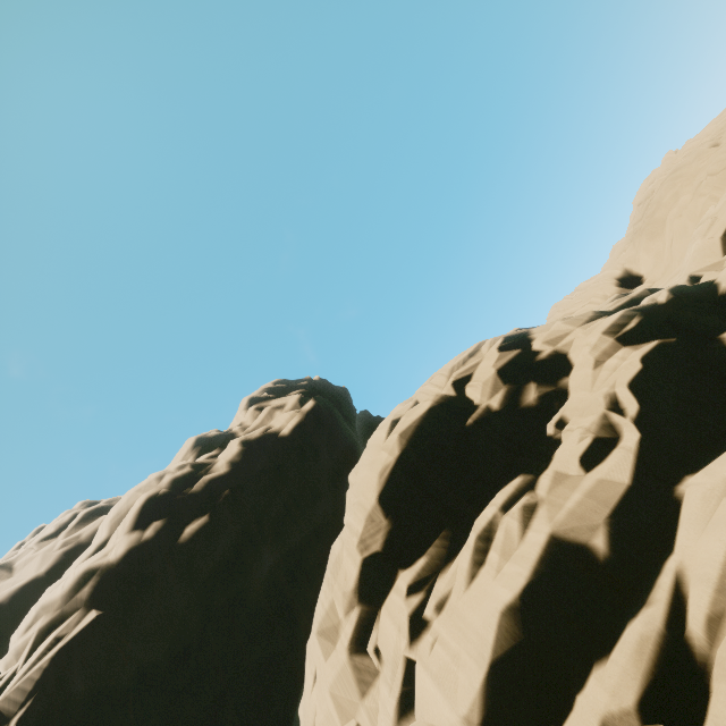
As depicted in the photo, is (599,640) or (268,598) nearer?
(599,640)

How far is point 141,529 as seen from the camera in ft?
84.2

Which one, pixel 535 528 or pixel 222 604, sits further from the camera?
pixel 222 604

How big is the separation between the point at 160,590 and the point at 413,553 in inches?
763

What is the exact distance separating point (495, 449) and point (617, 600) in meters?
5.57

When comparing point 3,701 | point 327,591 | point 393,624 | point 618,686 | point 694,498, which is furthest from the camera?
point 3,701

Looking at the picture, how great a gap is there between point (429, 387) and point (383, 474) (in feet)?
18.0

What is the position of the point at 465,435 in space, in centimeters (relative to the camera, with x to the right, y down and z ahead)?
(373, 262, 1320)

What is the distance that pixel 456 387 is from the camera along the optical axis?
51.4 ft

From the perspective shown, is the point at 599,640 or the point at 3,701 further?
the point at 3,701

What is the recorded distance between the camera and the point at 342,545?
41.1 feet

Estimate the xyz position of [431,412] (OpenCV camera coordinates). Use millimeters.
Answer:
(2777, 1997, 14688)

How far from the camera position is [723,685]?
19.1ft

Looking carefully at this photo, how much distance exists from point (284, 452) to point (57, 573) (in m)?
26.3

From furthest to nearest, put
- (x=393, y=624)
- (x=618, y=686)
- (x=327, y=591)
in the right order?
(x=327, y=591), (x=393, y=624), (x=618, y=686)

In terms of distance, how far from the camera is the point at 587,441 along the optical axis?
413 inches

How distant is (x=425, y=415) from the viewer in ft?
47.6

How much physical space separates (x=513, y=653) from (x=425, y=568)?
3.23 m

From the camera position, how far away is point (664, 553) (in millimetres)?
8203

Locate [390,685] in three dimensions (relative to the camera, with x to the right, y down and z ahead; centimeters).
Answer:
(71, 822, 925)

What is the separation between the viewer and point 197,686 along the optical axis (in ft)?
63.2

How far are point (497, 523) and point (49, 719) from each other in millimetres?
23493

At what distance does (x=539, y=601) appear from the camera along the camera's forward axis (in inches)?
311
